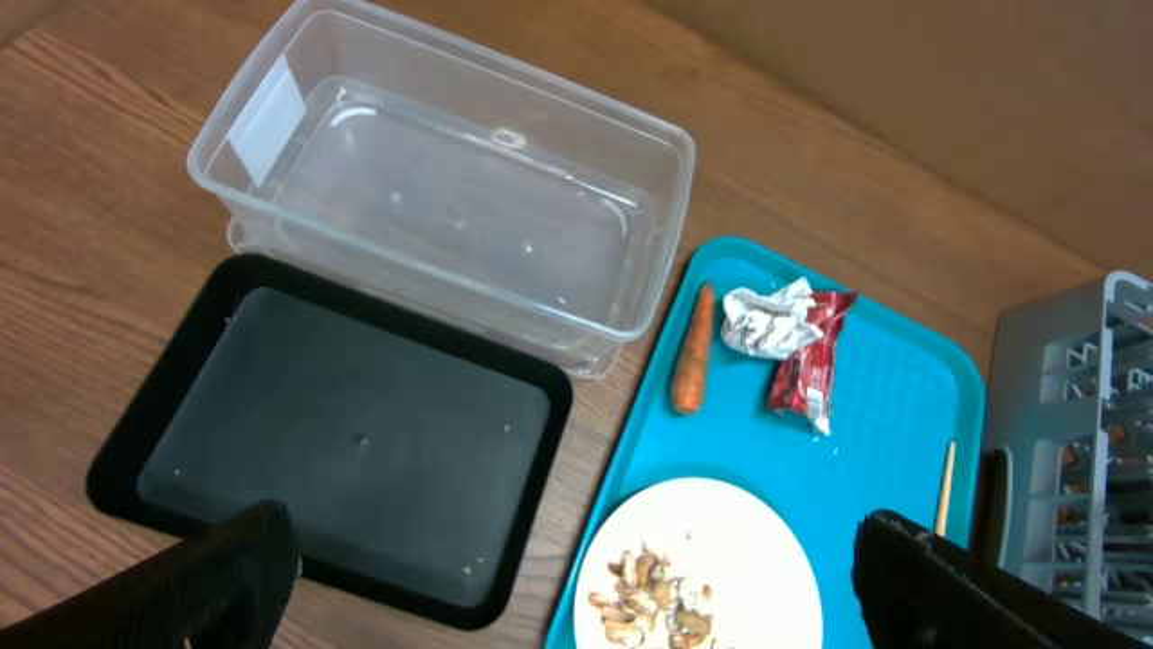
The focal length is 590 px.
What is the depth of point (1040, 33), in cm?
49.4
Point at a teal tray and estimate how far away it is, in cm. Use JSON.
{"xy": [854, 471], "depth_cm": 50.3}
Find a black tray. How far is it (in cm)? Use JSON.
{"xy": [326, 404], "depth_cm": 42.5}
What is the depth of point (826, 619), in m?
0.46
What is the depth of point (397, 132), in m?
0.51
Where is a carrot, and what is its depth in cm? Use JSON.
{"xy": [698, 339], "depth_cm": 49.1}
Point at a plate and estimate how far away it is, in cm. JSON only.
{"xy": [698, 520], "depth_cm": 45.3}
